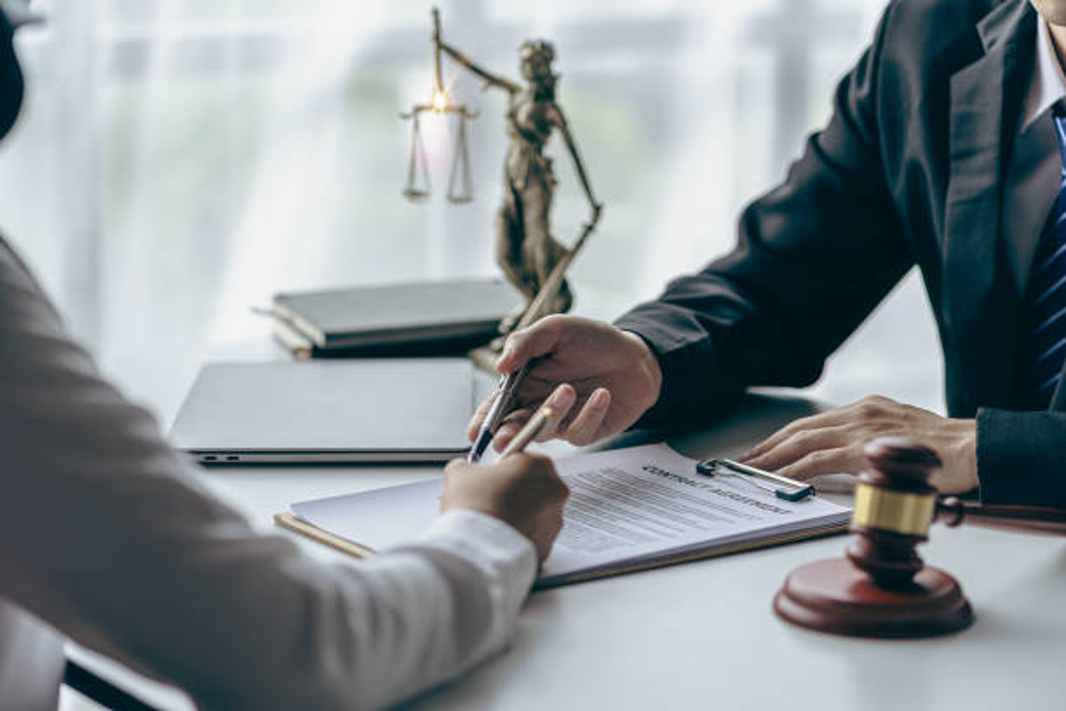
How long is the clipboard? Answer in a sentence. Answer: That's around 0.31 m.
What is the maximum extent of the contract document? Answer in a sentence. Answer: It comes to about 0.32 m.
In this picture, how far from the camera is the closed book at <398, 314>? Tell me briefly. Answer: 1.54 m from the camera.
